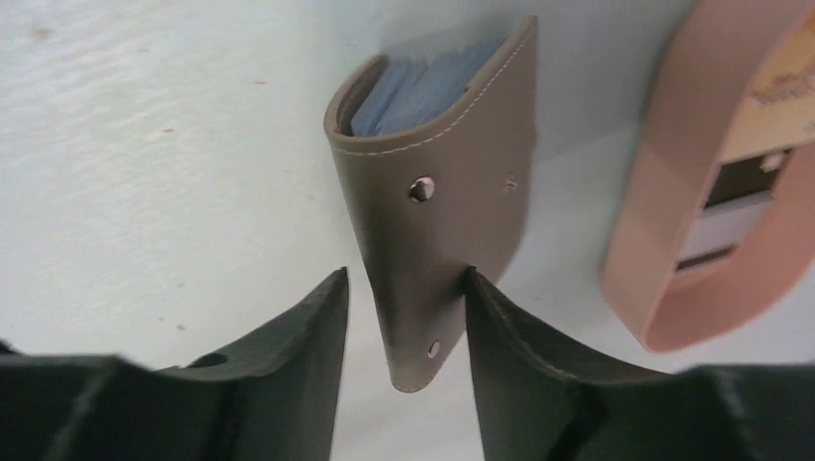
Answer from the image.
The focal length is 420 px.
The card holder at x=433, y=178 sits 5.7 cm from the gripper's fingertips.
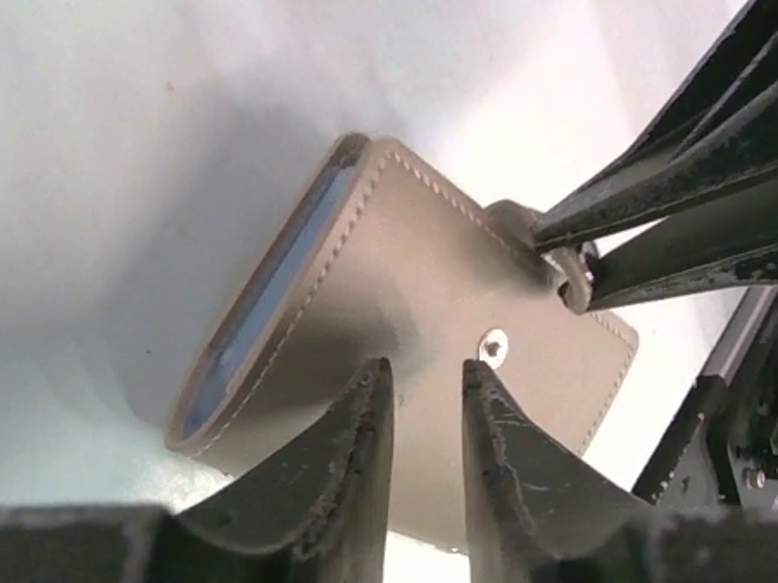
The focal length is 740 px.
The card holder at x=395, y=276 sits 2.1 cm from the gripper's fingertips.
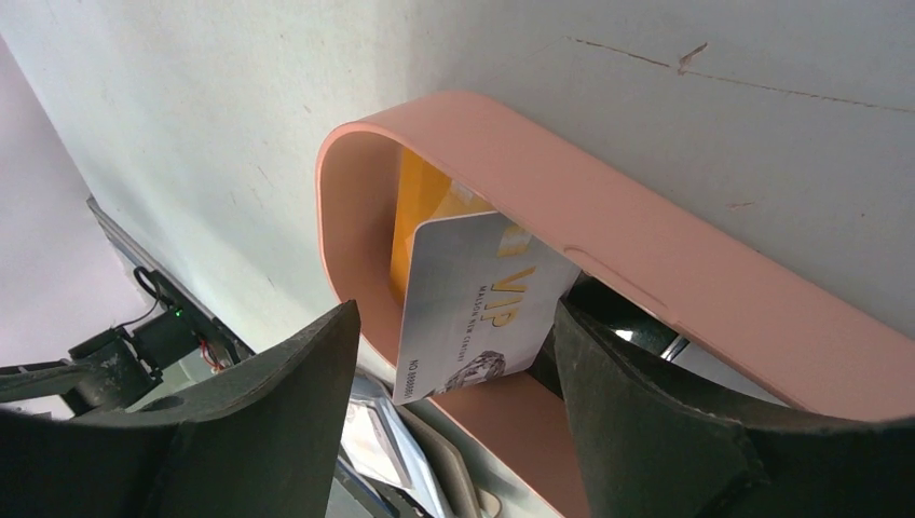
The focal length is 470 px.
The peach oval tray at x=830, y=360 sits 9.5 cm from the gripper's fingertips.
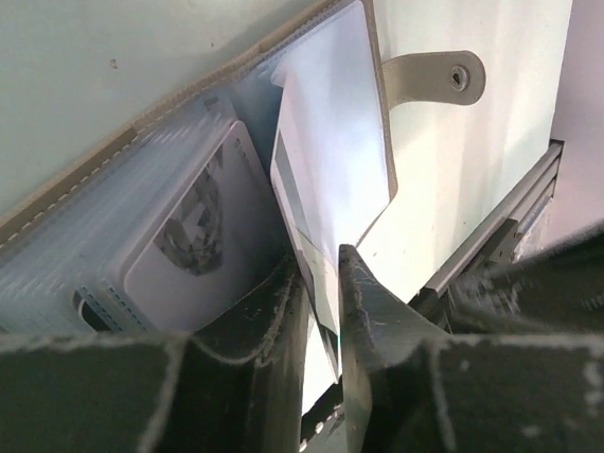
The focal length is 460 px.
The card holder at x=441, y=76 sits 8.9 cm from the gripper's fingertips.
